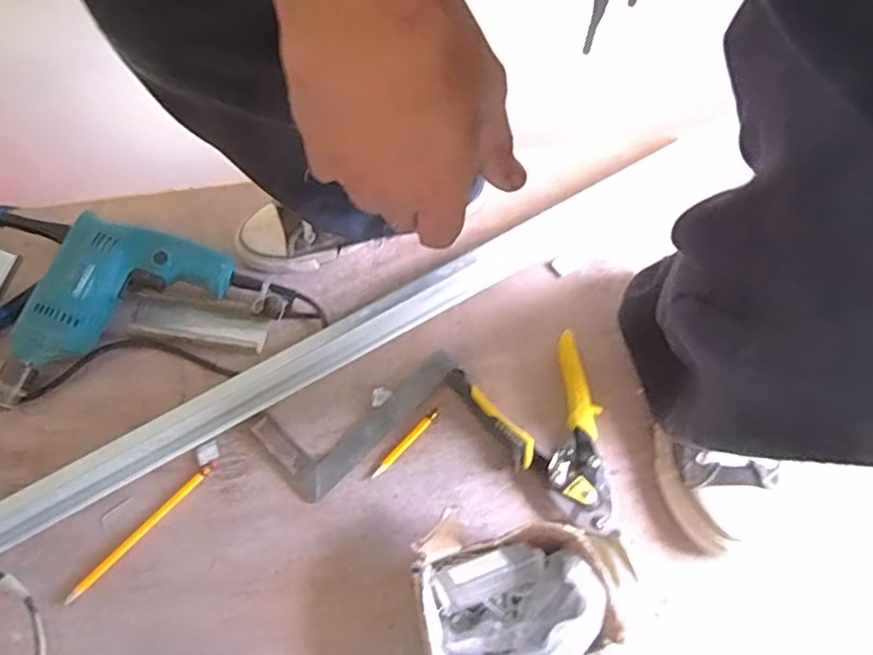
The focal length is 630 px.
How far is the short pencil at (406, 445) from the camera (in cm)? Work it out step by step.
Edges: (437, 410), (371, 478)
Actual size across the line of sight ≈ 9.3 cm
Size in the image = √((437 - 371)² + (478 - 410)²) = 95 px
Distance = focal length × actual size / size in the image = 630 × 9.3 / 95 = 61.7 cm
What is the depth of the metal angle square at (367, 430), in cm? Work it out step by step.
Edges: (288, 485), (445, 351)
Actual size across the line of sight ≈ 20.8 cm
Size in the image = √((445 - 288)² + (485 - 351)²) = 206 px
Distance = focal length × actual size / size in the image = 630 × 20.8 / 206 = 63.6 cm
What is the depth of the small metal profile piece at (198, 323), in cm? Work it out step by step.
Edges: (132, 310), (268, 333)
Actual size across the line of sight ≈ 14.8 cm
Size in the image = √((268 - 132)² + (333 - 310)²) = 138 px
Distance = focal length × actual size / size in the image = 630 × 14.8 / 138 = 67.6 cm
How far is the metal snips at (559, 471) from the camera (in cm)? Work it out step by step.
Edges: (448, 375), (615, 530)
Actual size across the line of sight ≈ 21.8 cm
Size in the image = √((615 - 448)² + (530 - 375)²) = 228 px
Distance = focal length × actual size / size in the image = 630 × 21.8 / 228 = 60.2 cm
